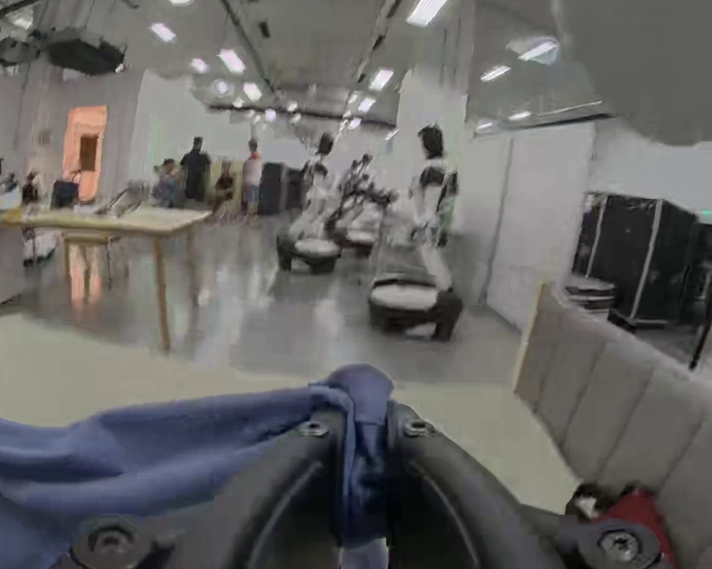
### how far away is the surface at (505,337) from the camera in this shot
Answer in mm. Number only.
2636

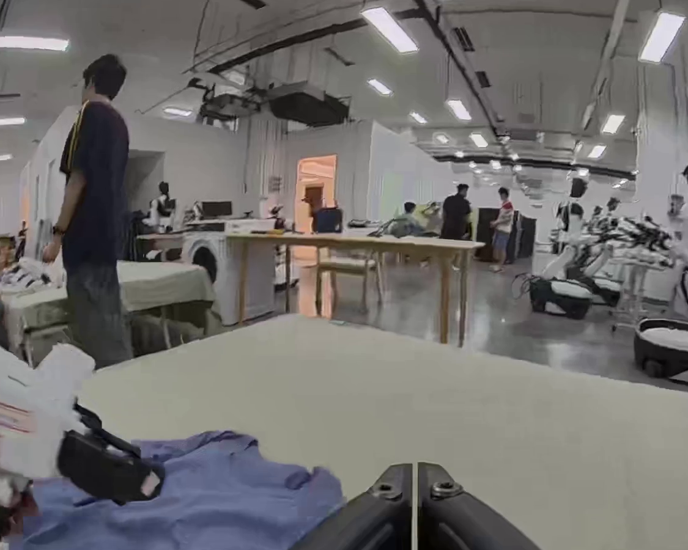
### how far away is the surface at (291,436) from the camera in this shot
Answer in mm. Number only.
577

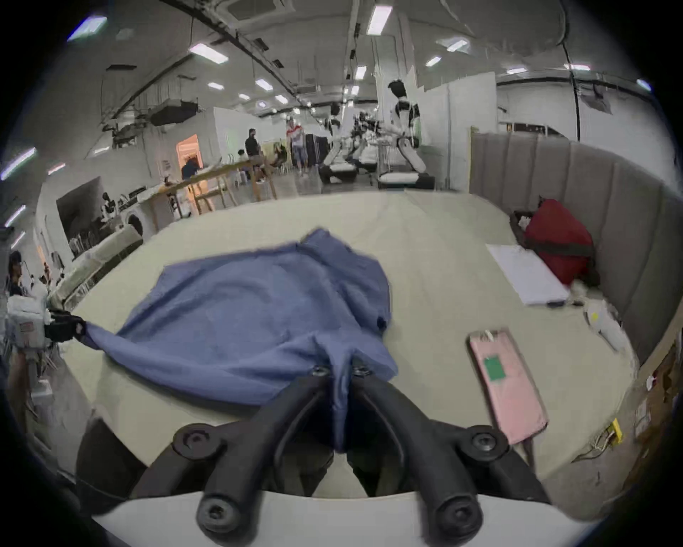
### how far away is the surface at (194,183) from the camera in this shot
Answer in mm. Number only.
1588

